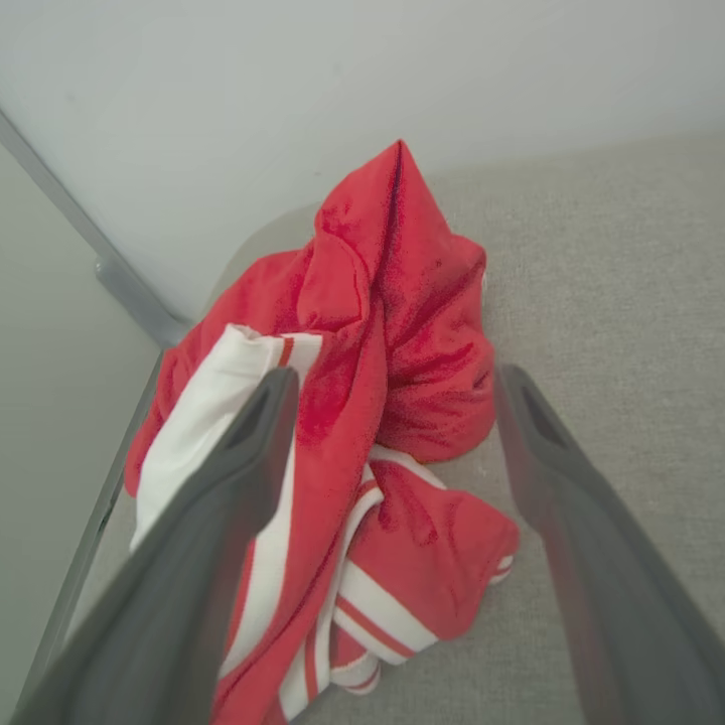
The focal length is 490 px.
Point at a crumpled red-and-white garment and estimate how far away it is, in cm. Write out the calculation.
Position in the image: (418, 302)
Edges: (263, 257), (409, 658)
Size in the image = √((409 - 263)² + (658 - 257)²) = 427 px
True size ≈ 18.5 cm
Depth = focal length · true size / size in the image = 490 · 18.5 / 427 = 21.2 cm
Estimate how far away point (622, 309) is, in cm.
25.1
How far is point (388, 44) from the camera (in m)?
0.46
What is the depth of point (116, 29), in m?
0.47
